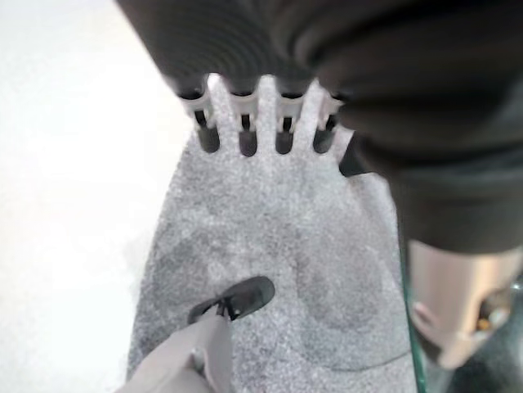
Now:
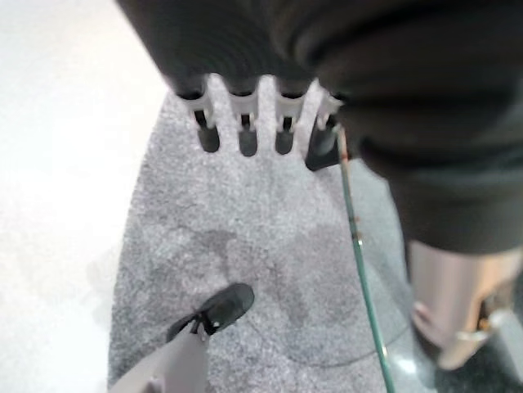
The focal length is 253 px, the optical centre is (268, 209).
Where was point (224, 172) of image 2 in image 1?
[258, 167]
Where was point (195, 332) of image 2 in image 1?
[222, 314]
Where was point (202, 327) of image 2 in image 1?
[226, 312]
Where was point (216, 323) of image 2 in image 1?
[237, 311]
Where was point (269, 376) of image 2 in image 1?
[280, 370]
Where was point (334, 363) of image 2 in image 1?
[346, 367]
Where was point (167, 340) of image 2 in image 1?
[188, 319]
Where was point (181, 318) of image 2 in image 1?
[203, 301]
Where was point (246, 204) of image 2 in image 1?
[276, 200]
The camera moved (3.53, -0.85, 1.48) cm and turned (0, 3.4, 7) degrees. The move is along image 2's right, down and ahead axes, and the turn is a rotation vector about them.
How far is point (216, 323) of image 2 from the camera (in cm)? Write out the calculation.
Match in image 1: (237, 311)
Lens distortion: small
With the camera's turn undone = (237, 311) rotated by (0, -3.4, -7) degrees = (234, 316)
Shift in x = 234 - 216 = 18 px
Pixels from centre = 234 - 268 = -34 px
Depth = (focal length * move right - pixels from centre * move ahead) / shift = (253 * 3.53 - (-34) * 1.48) / 18 = (893.09 - (-50.32)) / 18 = 943.41 / 18 = 52.4 cm
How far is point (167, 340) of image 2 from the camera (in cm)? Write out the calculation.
Match in image 1: (188, 319)
Lens distortion: small
With the camera's turn undone = (188, 319) rotated by (0, -3.4, -7) degrees = (186, 331)
Shift in x = 186 - 167 = 19 px
Pixels from centre = 186 - 268 = -82 px
Depth = (focal length * move right - pixels from centre * move ahead) / shift = (253 * 3.53 - (-82) * 1.48) / 19 = (893.09 - (-121.36)) / 19 = 1014.45 / 19 = 53.4 cm
